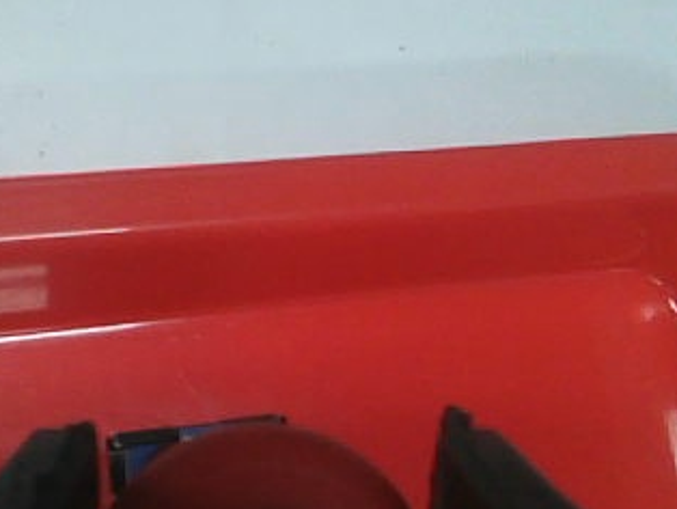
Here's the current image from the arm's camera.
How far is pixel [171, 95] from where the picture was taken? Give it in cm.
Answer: 24.2
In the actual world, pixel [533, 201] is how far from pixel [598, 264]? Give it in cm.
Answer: 3.8
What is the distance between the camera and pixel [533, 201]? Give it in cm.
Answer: 22.9
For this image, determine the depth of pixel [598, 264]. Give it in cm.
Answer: 25.8
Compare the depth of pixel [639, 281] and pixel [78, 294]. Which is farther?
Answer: pixel [639, 281]
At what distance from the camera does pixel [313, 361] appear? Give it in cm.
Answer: 23.6
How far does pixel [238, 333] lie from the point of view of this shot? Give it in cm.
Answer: 23.1
